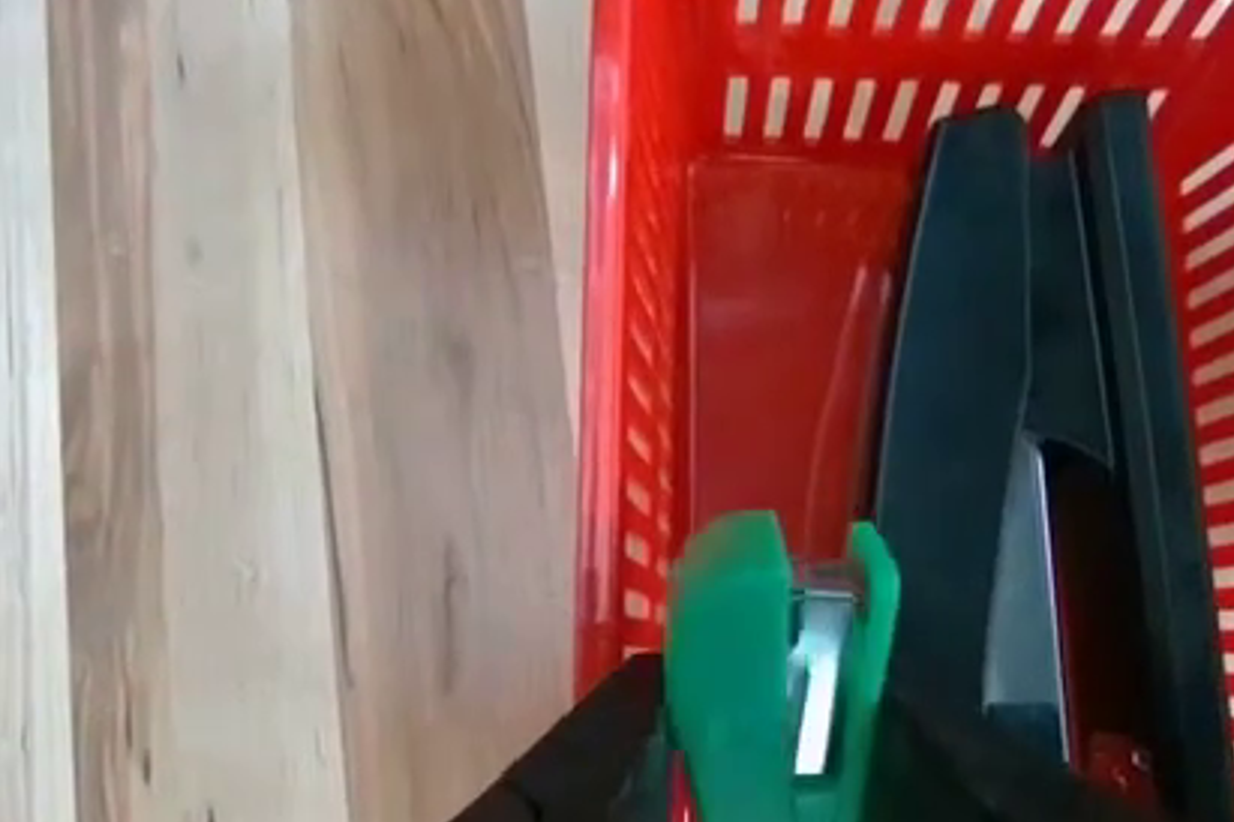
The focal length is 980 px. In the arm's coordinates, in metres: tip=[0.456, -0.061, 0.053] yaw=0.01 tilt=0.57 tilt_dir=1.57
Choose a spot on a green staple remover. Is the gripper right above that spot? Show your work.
Green staple remover: at (773, 703)
Spot straight below the gripper: (770, 688)
Offset right in the picture ≈ -0.002 m
Offset up in the picture ≈ -0.002 m
Picture right, in the arm's axes = (cos(yaw), sin(yaw)) = (cos(0.01), sin(0.01)) = (1.000, 0.010)
Picture up, in the arm's axes = (-sin(yaw), cos(yaw)) = (-0.010, 1.000)
Move = offset right × picture right + offset up × picture up = -0.002 × (1.000, 0.010) + (-0.002) × (-0.010, 1.000) = (-0.002, -0.002) m
Target = tip + move = (0.456, -0.061) + (-0.002, -0.002) = (0.454, -0.063) m
Distance to move = √((-0.002)² + (-0.002)²) = 0.003 m
Lined up (within 0.02 m)? 0.003 < 0.02, so yes
